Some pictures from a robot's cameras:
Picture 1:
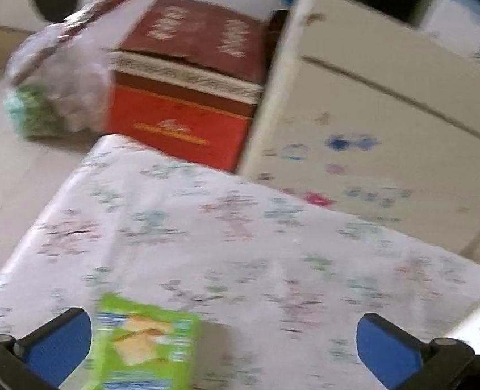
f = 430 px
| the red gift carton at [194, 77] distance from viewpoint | 54 cm |
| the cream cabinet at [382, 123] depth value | 35 cm |
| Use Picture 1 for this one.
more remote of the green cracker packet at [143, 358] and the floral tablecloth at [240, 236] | The floral tablecloth |
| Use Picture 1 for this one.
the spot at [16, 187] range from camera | 67 cm |
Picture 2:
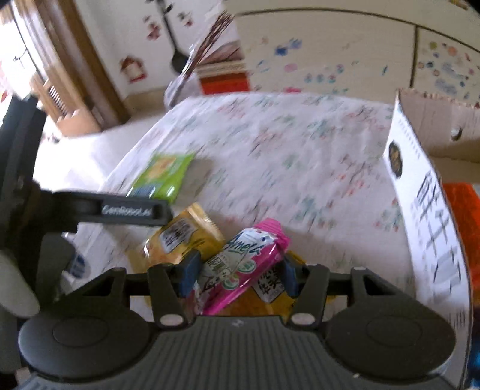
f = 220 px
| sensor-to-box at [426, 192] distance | 11 cm |
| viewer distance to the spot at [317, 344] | 5 cm |
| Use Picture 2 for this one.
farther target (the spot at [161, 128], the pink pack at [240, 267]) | The spot at [161, 128] |
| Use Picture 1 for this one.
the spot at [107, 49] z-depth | 73 cm |
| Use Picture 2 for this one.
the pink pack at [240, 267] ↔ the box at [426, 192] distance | 13 cm |
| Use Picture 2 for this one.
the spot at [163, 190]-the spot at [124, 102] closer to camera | The spot at [163, 190] |
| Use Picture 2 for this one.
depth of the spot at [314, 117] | 26 cm |
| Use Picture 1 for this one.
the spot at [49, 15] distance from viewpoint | 81 cm |
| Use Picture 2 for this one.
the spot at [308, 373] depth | 4 cm |
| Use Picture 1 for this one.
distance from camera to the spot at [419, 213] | 40 cm |
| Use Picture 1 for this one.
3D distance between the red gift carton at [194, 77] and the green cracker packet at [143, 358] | 39 cm |
